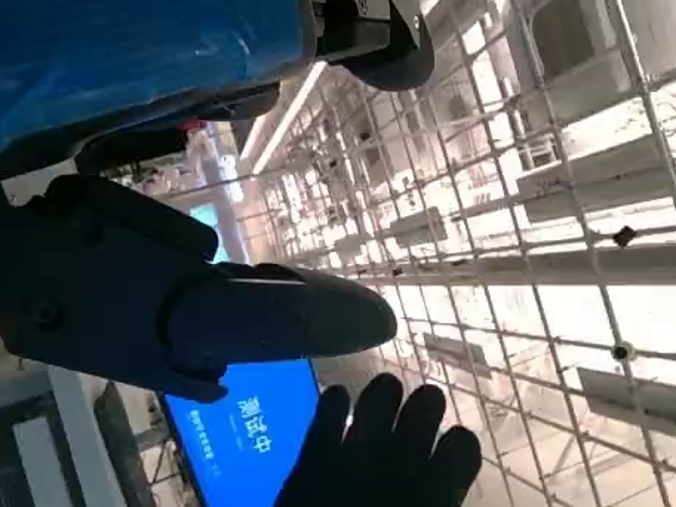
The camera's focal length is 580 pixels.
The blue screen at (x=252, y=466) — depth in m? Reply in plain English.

Its depth is about 1.101 m.

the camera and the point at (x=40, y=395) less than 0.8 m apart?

no

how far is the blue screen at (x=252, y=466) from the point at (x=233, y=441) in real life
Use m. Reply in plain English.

About 0.061 m, straight-line.

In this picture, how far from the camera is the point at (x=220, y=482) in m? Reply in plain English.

That's 1.087 m.

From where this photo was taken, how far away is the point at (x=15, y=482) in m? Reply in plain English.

Somewhere near 1.042 m.

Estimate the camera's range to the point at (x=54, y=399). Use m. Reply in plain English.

It's 1.013 m away.

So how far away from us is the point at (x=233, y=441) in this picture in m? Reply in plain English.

Approximately 1.095 m.

